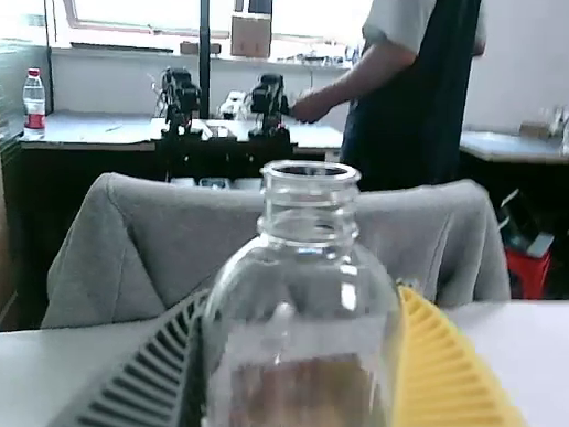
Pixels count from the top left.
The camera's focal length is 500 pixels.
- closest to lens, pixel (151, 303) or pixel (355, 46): pixel (151, 303)
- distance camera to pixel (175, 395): 0.3 feet
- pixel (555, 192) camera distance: 6.9 feet
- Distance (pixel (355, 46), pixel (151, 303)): 8.2 feet
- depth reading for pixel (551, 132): 7.9 feet
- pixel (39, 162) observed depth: 6.0 feet
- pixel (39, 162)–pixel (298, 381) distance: 6.4 feet
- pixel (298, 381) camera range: 0.3 feet
